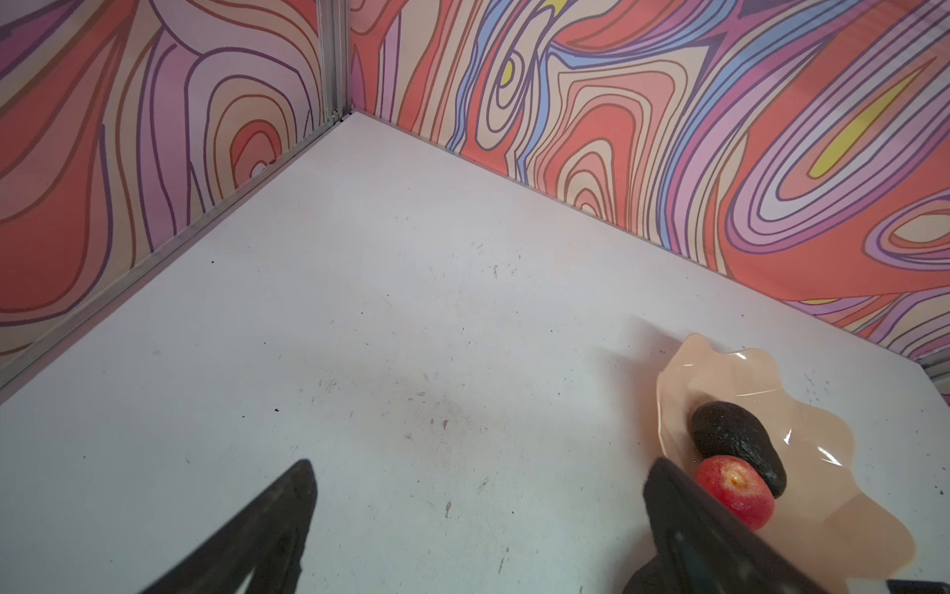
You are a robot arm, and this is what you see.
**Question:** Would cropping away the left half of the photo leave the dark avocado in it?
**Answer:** yes

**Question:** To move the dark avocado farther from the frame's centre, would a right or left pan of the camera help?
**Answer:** left

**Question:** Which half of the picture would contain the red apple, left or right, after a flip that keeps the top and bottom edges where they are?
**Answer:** left

